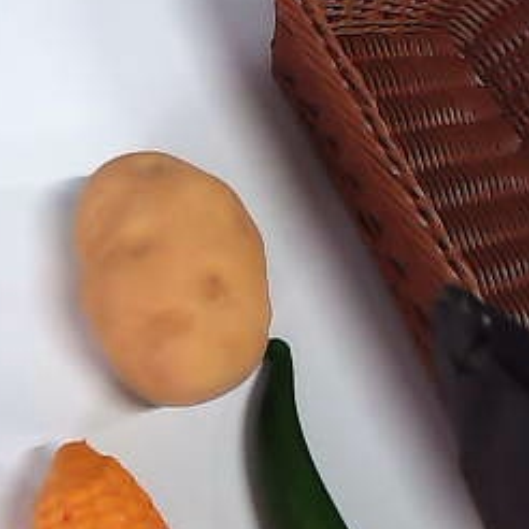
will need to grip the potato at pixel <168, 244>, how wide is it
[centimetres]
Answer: 6.2 cm.
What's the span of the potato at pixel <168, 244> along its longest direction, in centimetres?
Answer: 8.7 cm.
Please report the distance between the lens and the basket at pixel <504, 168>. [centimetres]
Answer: 48.8 cm.
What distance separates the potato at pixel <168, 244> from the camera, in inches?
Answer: 12.4 in.
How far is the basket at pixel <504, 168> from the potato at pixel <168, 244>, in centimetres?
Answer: 23.9 cm.
